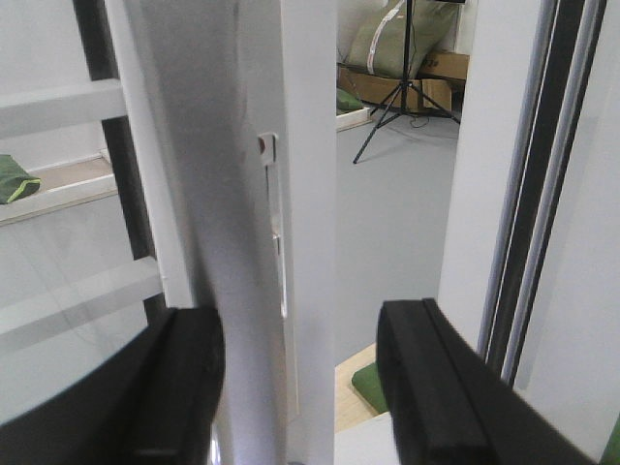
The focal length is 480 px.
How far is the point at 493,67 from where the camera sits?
1.069 ft

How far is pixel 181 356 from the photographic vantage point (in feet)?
0.308

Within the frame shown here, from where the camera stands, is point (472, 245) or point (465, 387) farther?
point (472, 245)

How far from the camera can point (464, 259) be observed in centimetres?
40.2

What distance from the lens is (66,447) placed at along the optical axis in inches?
2.55

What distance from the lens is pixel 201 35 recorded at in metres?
0.140

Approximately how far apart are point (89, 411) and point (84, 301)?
0.191 meters

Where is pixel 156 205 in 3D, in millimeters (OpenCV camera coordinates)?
(-60, -3, 200)

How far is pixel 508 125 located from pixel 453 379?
290 millimetres

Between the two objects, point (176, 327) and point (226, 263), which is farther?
point (226, 263)

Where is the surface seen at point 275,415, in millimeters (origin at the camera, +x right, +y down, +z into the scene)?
(-11, 87, 206)

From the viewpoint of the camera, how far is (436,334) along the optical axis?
9.5cm

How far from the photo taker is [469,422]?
0.239ft

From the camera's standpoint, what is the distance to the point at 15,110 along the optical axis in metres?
0.185

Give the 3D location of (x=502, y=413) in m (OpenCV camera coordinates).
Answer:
(0.031, 0.031, 0.075)

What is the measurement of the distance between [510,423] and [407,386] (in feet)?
0.061

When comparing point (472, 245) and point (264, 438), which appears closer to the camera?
point (264, 438)

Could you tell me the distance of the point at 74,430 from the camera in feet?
0.224

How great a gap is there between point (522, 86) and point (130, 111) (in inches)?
9.71

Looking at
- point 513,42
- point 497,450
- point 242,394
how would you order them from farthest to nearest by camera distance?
point 513,42 > point 242,394 > point 497,450

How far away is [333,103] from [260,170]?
0.078 metres

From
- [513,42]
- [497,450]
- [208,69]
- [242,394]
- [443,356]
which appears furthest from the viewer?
[513,42]
